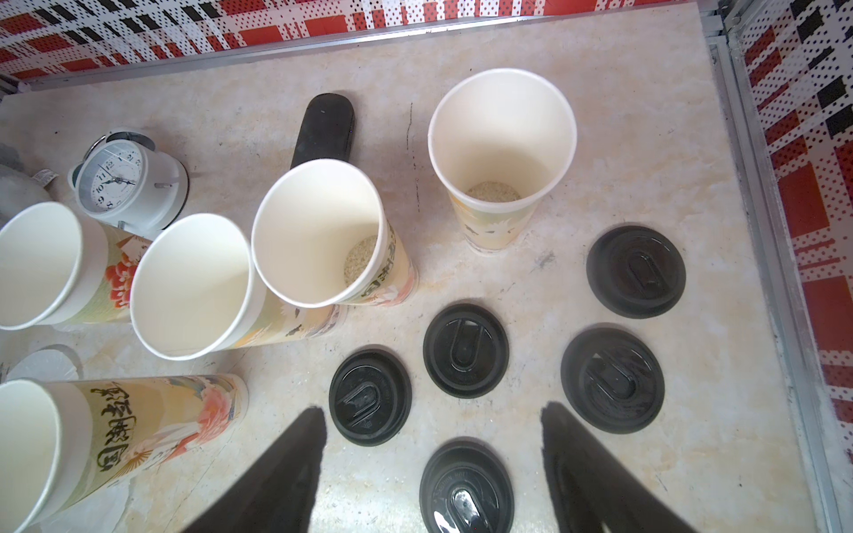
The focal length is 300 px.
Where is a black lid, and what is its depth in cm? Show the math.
Pixel: (635, 263)
Edges: (594, 293), (677, 251)
Apparent span = √((677 − 594)² + (293 − 251)²) = 93 px
True span ≈ 8.9 cm
Depth = focal length × true span / apparent span = 300 × 8.9 / 93 = 28.7 cm
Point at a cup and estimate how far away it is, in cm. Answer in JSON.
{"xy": [496, 108], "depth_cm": 21.1}
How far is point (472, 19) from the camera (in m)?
0.437
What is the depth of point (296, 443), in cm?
7.8
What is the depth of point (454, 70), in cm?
40.6
